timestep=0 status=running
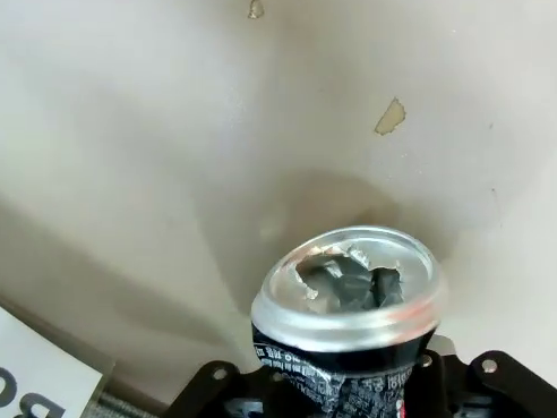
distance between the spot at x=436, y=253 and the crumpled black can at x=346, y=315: 0.062 m
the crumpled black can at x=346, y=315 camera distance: 0.096 m
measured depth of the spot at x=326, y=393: 0.094 m
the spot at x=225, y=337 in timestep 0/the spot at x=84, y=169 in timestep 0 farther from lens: The spot at x=225, y=337 in timestep 0
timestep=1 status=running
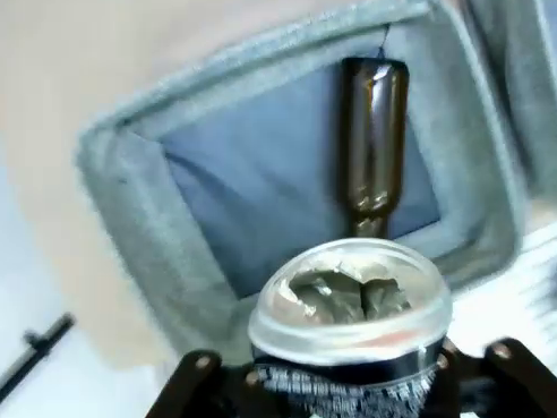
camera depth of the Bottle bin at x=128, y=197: 0.328 m
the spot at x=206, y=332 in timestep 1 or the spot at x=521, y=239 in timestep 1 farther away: The spot at x=206, y=332 in timestep 1
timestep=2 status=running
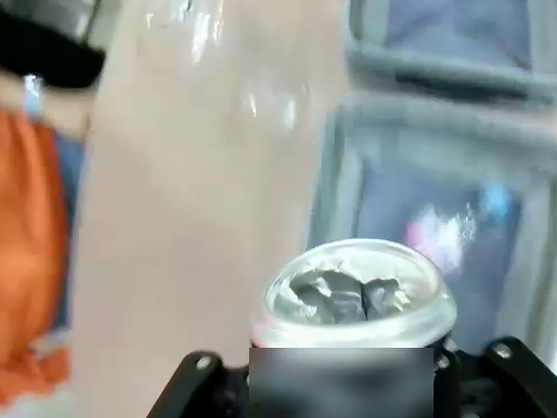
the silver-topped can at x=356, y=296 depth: 0.108 m
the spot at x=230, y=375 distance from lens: 0.115 m
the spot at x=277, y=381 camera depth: 0.090 m
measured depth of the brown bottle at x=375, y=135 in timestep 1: 0.282 m
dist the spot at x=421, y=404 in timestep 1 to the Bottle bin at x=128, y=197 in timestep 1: 0.296 m
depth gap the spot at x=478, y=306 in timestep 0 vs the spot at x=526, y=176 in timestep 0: 0.021 m
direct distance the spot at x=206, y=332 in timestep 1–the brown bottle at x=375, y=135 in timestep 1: 0.217 m
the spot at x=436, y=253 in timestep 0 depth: 0.142 m
